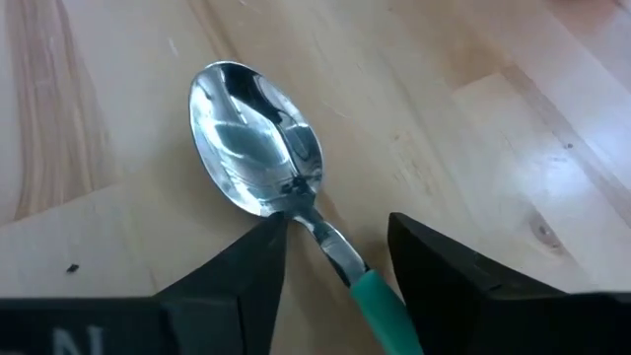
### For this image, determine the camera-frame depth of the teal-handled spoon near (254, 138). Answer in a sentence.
The camera is 4 inches from the teal-handled spoon near (254, 138).

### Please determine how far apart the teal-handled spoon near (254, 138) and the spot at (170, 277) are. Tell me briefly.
Straight line: 2 inches.

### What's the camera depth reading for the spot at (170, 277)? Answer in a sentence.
I'd say 3 inches.

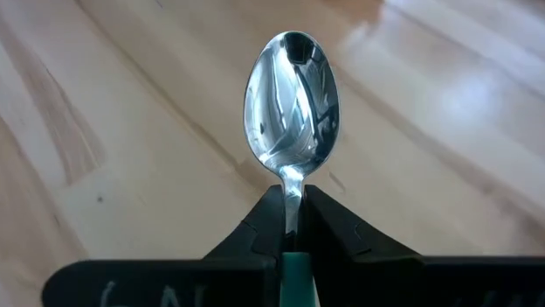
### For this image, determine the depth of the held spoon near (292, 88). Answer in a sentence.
The camera is 4 inches from the held spoon near (292, 88).

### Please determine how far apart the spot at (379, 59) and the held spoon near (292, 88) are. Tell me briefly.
Straight line: 6 inches.

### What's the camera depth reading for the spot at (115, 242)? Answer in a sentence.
I'd say 7 inches.

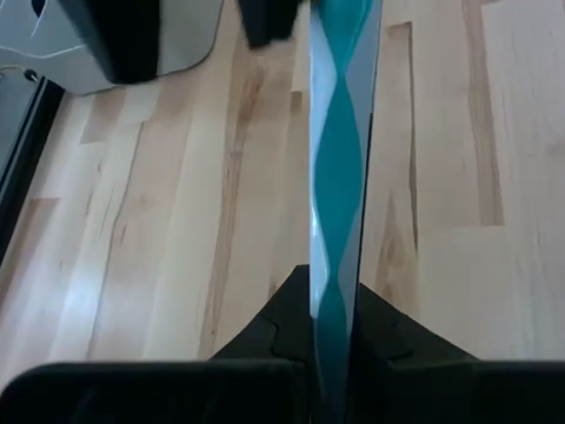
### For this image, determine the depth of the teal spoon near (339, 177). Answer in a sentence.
The camera is 3 inches from the teal spoon near (339, 177).

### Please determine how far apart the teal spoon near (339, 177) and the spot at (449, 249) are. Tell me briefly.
Straight line: 6 inches.

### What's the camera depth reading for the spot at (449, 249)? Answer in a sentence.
I'd say 8 inches.

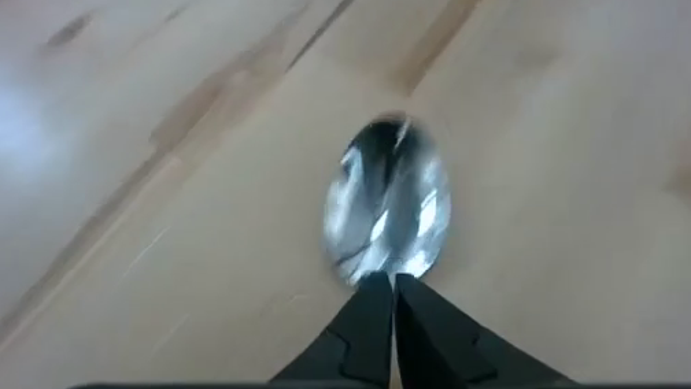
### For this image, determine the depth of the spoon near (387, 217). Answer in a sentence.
The camera is 5 inches from the spoon near (387, 217).

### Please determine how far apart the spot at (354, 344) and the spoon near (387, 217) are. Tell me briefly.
Straight line: 3 inches.

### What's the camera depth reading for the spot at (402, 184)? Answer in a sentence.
I'd say 5 inches.

